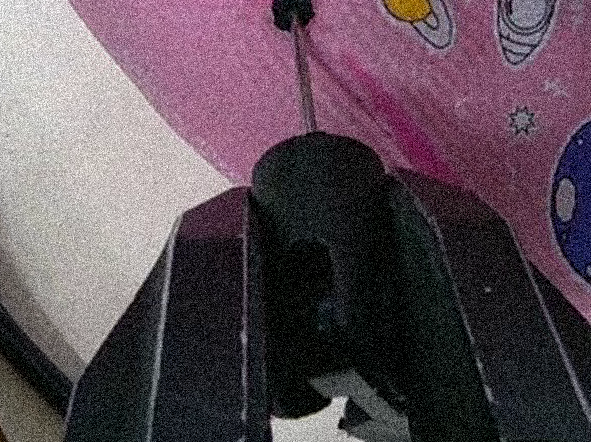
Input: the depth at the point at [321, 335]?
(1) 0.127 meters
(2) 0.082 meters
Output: 2
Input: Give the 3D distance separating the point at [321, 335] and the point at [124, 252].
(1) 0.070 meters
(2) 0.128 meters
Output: 2
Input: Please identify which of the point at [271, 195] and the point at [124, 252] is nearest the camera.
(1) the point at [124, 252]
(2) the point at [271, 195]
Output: 2
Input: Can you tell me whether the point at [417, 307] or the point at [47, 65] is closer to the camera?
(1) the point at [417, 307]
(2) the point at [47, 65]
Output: 1
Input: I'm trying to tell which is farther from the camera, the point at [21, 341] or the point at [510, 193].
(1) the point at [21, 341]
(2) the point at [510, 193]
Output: 1
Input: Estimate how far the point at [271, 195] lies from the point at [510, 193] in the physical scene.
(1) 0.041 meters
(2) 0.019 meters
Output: 1
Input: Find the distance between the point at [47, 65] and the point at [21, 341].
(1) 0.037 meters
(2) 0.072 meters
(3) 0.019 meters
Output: 2
